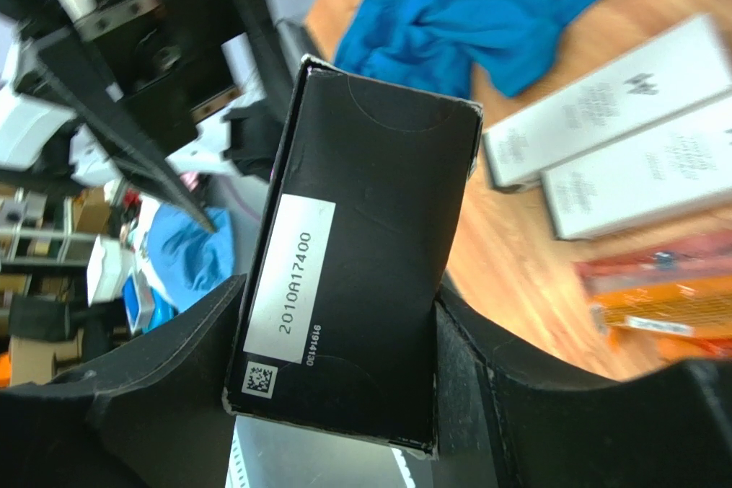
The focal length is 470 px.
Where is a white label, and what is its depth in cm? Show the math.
Pixel: (295, 254)
Edge pixels: (272, 357), (307, 197)
Apparent span = √((307 - 272)² + (357 - 197)²) = 164 px
Actual span ≈ 4.1 cm
Distance from the camera = focal length · actual span / apparent span = 470 · 4.1 / 164 = 11.7 cm
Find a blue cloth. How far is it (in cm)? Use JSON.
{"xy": [442, 18], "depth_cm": 46.5}
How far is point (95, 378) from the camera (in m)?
0.067
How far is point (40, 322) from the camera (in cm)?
340.4
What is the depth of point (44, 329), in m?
3.413
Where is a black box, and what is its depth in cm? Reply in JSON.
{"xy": [333, 353], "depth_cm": 11.0}
